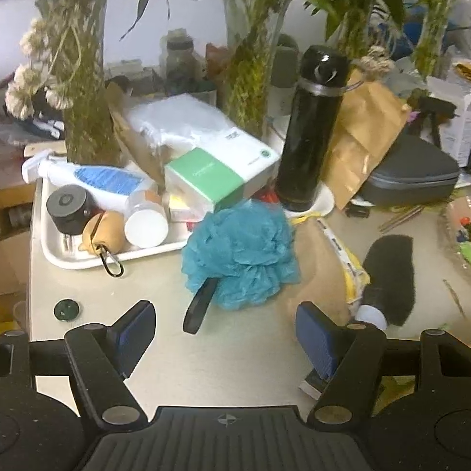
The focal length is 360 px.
If the black sponge at (394,277) got shoved away from the teal bath loofah at (240,254), would it move to the right from the camera's view?
A) yes
B) no
A
Moving the grey zip case at (408,173) which way, right or left, would make it more off-centre in the picture?
A) right
B) left
A
A hand reaching in from which edge of the photo is less likely to knock the black flask at (309,127), right or left?
A) left
B) right
A
If you rotated the image a half turn, which side of the black sponge at (394,277) would the black flask at (309,127) be on, left or right?
A) left
B) right
B
If you listed the objects in the order a Hebrew reader scans a line, which comes last, the teal bath loofah at (240,254) or the beige stocking at (319,272)?
A) the teal bath loofah
B) the beige stocking
A
